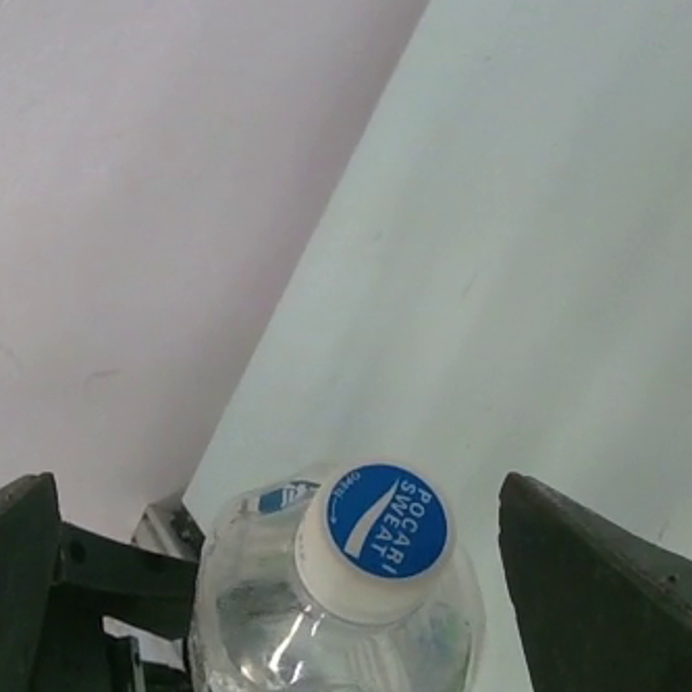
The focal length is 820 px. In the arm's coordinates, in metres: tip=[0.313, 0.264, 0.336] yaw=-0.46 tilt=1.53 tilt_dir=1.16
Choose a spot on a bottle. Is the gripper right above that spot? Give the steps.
Bottle: at (327, 655)
Spot straight below the gripper: (336, 514)
Gap right in the picture ≈ -0.028 m
Gap up in the picture ≈ -0.016 m
Picture right, in the arm's axes = (cos(yaw), sin(yaw)) = (cos(-0.46), sin(-0.46)) = (0.896, -0.444)
Picture up, in the arm's axes = (-sin(yaw), cos(yaw)) = (0.444, 0.896)
Move = gap right × picture right + gap up × picture up = -0.028 × (0.896, -0.444) + (-0.016) × (0.444, 0.896) = (-0.032, -0.002) m
Goal = tip + move = (0.313, 0.264) + (-0.032, -0.002) = (0.281, 0.262) m
Distance to move = √((-0.032)² + (-0.002)²) = 0.032 m
Lined up (within 0.02 m)? 0.032 ≥ 0.02, so no
